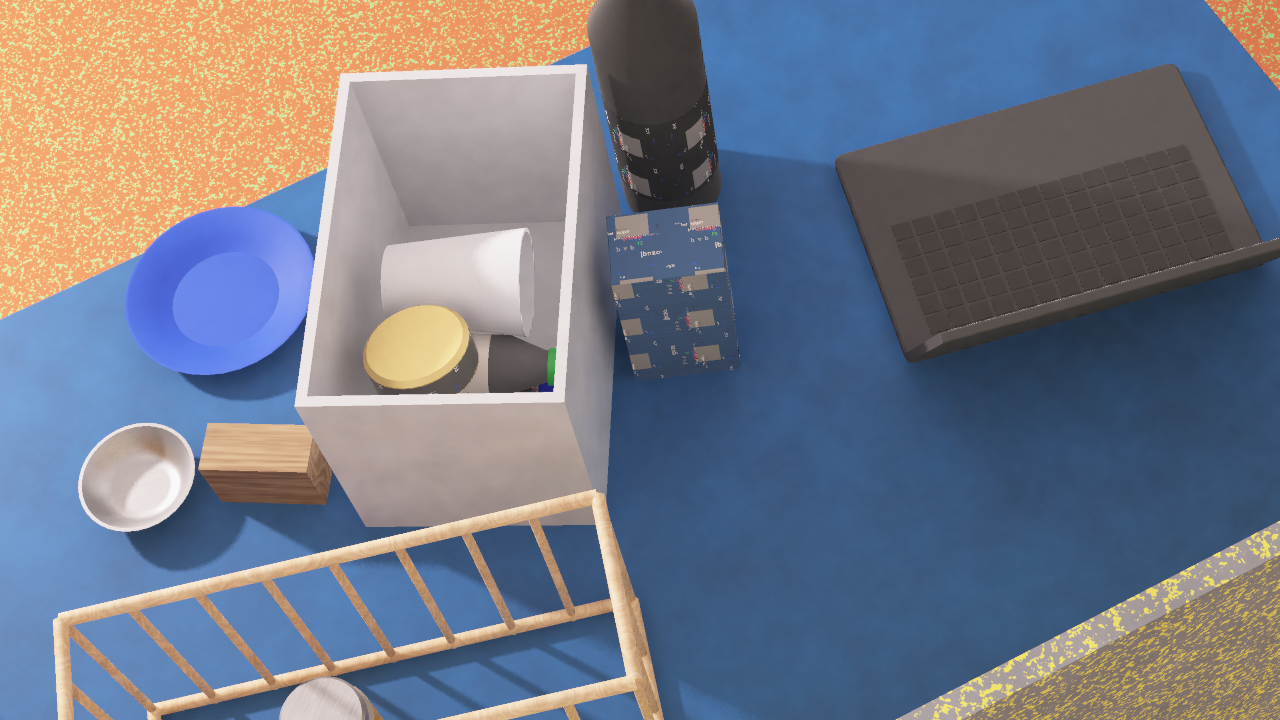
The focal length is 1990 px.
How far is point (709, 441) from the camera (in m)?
1.65
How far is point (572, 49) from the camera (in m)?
2.97
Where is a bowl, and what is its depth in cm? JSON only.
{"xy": [136, 477], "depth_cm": 169.2}
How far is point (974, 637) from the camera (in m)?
1.54
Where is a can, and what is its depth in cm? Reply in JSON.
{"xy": [421, 353], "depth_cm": 151.6}
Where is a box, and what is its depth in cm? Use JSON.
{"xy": [673, 291], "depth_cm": 155.8}
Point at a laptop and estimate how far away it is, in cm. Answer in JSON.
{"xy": [1047, 212], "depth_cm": 170.1}
